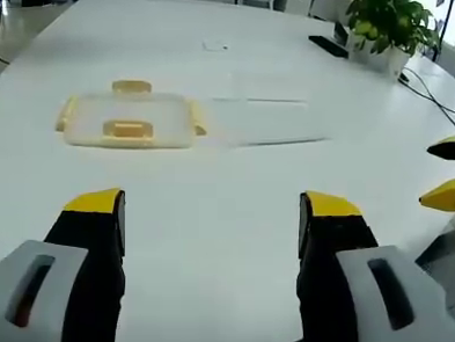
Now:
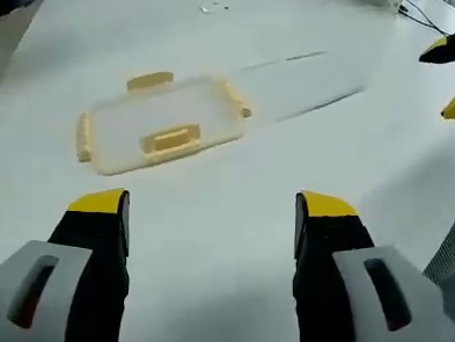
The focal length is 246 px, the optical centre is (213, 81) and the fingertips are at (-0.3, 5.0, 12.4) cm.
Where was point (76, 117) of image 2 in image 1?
[65, 99]
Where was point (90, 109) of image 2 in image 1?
[79, 96]
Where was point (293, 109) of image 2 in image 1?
[245, 140]
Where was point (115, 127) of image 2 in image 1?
[92, 113]
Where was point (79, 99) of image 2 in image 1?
[73, 86]
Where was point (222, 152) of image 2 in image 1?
[170, 155]
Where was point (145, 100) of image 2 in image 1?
[124, 101]
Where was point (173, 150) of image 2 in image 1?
[127, 139]
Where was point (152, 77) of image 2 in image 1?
[133, 83]
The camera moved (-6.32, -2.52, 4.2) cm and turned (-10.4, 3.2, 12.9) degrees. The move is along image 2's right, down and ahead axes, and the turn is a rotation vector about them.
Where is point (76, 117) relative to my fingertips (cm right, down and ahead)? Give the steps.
Match in image 1: (65, 99)
Lens distortion: too large to triangulate
Estimated depth ≈ 27.7 cm
Right of the camera ≈ -17.4 cm
Down from the camera ≈ 4.6 cm
From the fingertips = (right, down, depth) - fingertips = (-17.4, 4.6, 27.7) - (-0.3, 5.0, 12.4) = (-17.1, -0.4, 15.3) cm
Between the fingers? no
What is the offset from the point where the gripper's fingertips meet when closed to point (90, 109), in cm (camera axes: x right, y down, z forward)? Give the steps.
Match in image 1: (79, 96)
Lens distortion: too large to triangulate
Estimated depth ≈ 29.0 cm
Right of the camera ≈ -15.9 cm
Down from the camera ≈ 3.7 cm
From the fingertips = (right, down, depth) - fingertips = (-15.9, 3.7, 29.0) - (-0.3, 5.0, 12.4) = (-15.6, -1.3, 16.6) cm
Between the fingers? no
